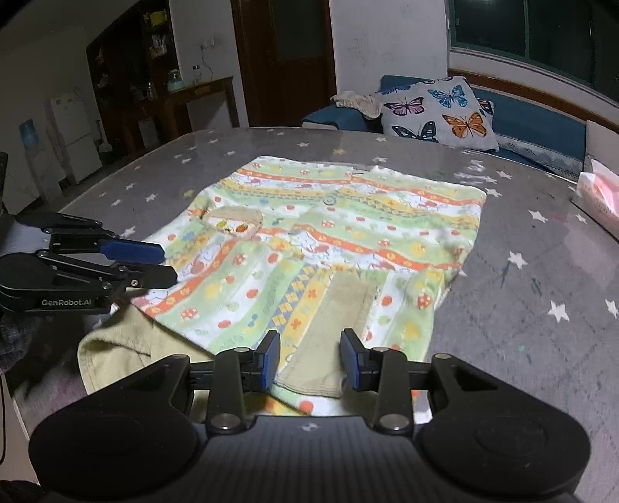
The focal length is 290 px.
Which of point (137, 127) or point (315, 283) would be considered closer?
point (315, 283)

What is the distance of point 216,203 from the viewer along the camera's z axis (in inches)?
13.28

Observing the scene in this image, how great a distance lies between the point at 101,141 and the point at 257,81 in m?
3.150

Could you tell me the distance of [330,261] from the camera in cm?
23.5

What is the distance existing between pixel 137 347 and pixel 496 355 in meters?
0.239

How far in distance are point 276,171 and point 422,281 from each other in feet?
0.922

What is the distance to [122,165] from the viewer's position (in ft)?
10.209

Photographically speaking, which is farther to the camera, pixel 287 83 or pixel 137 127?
pixel 137 127

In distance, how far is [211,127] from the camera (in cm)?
253.3

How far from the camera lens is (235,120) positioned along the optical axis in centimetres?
235.8

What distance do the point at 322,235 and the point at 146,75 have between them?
4267 millimetres

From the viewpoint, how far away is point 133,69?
2.709 meters

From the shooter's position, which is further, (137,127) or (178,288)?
(137,127)

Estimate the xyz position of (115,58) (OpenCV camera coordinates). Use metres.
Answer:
(-2.824, -3.033, 2.560)

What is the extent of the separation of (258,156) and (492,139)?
4.373 ft

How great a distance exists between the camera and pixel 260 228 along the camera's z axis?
0.291 meters

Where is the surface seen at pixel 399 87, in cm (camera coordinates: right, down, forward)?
(51.1, -103.4, 135.3)

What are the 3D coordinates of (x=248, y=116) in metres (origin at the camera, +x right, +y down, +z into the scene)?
(-0.553, -1.357, 2.281)

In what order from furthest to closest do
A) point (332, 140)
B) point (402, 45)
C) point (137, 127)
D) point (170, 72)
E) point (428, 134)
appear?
point (137, 127), point (170, 72), point (402, 45), point (428, 134), point (332, 140)

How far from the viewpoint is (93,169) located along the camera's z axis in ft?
10.366

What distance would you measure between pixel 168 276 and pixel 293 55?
2407mm

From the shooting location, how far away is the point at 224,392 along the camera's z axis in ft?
0.222

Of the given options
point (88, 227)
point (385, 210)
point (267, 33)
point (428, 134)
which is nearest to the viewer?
point (88, 227)
